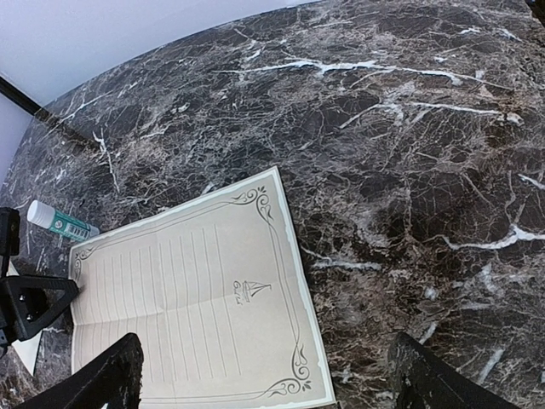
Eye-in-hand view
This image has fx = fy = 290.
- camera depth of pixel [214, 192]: 10.2in.
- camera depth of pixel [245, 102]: 11.5in.
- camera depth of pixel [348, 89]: 9.8in.
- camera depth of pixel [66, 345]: 10.4in.
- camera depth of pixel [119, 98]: 16.3in.
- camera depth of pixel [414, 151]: 8.1in.
